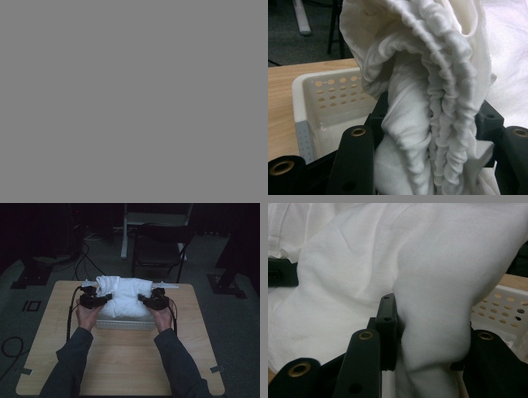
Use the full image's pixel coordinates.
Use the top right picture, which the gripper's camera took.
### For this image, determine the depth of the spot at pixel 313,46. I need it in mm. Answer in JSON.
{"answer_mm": 1319}

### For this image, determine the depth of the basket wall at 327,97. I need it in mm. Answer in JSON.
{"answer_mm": 258}

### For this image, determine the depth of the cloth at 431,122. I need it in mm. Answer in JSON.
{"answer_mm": 74}

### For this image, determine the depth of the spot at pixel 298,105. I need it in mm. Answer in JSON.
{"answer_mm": 194}

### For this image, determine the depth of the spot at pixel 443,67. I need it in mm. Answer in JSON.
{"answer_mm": 62}

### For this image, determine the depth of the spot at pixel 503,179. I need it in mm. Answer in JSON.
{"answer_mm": 66}

